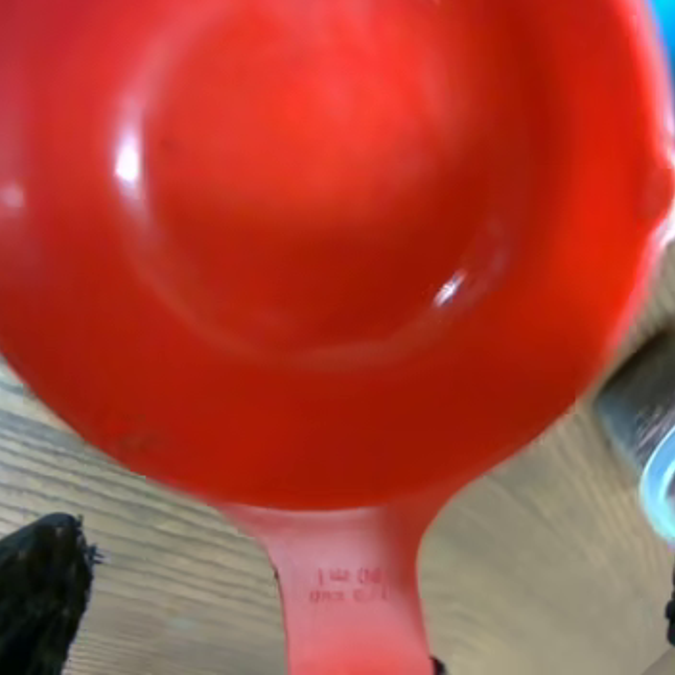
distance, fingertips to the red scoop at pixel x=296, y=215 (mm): 133
